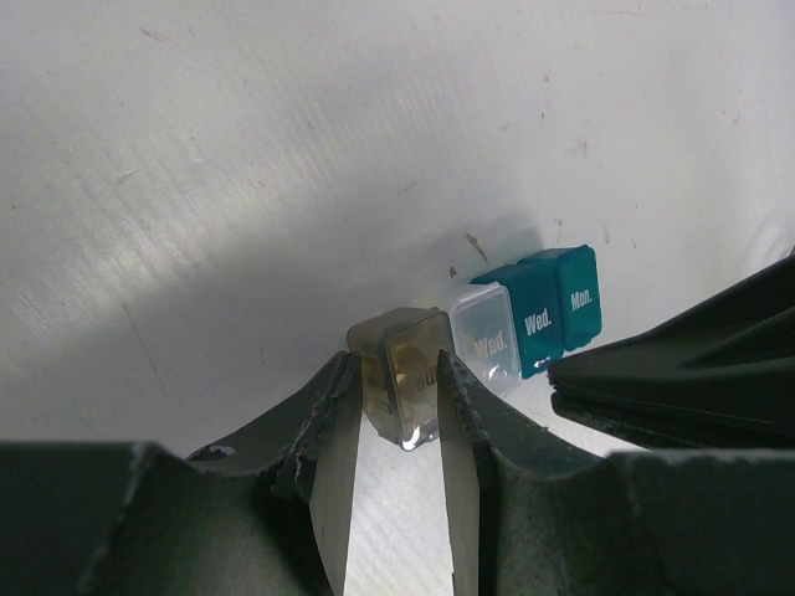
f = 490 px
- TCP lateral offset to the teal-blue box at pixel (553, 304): right by 59mm
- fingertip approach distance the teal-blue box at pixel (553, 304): 37mm
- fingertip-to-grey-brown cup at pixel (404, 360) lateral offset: right by 2mm
